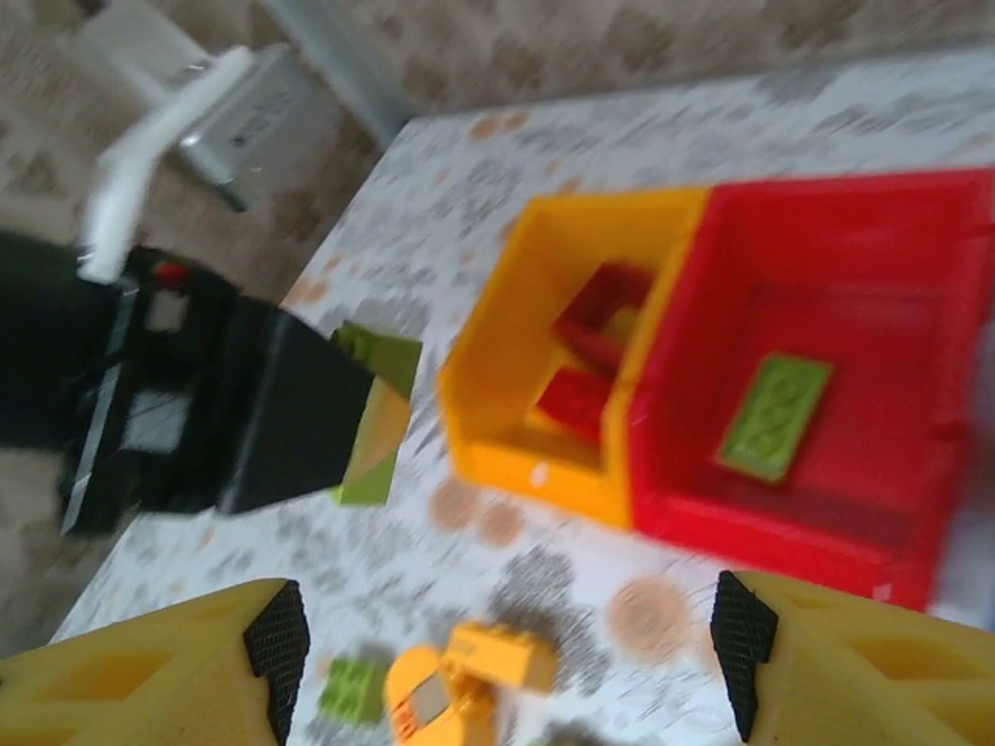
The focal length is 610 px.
Exercise: find the lateral displacement from the fingertips to the green lego.
1. 13.7 cm right 2. 13.7 cm left
-> 1.
Looking down the gripper's axis, how far ahead of the tips is the green lego?
1. 10.0 cm 2. 19.5 cm
-> 2.
